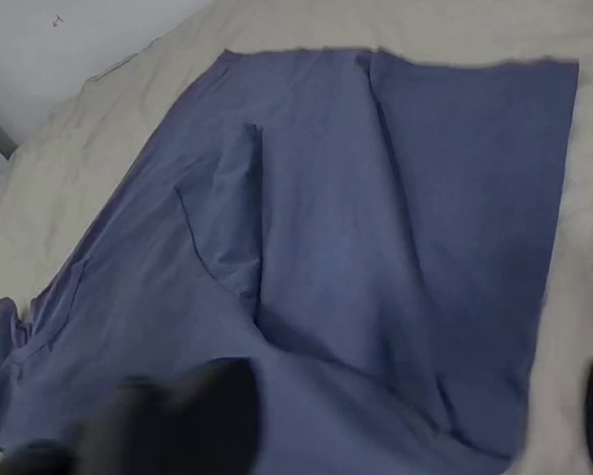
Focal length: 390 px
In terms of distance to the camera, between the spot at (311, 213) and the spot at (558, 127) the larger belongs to the spot at (311, 213).
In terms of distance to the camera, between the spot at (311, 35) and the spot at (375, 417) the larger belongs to the spot at (311, 35).
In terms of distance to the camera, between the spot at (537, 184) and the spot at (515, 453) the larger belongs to the spot at (537, 184).
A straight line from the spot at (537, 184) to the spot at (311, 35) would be 0.36m long.
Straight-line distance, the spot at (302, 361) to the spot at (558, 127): 0.22m.
